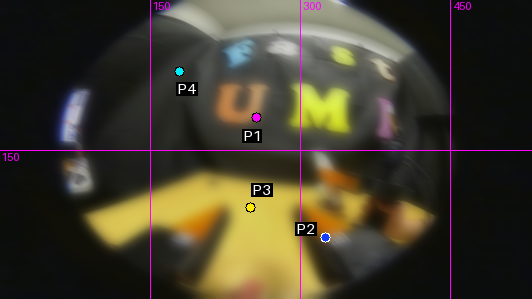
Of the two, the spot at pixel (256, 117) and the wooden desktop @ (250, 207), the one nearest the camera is the wooden desktop @ (250, 207).
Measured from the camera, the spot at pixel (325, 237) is 6.7 centimeters away.
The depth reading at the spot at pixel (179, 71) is 52.3 centimeters.
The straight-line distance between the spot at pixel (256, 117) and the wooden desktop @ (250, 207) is 50.4 centimeters.
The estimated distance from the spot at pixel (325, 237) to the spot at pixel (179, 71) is 94.3 centimeters.
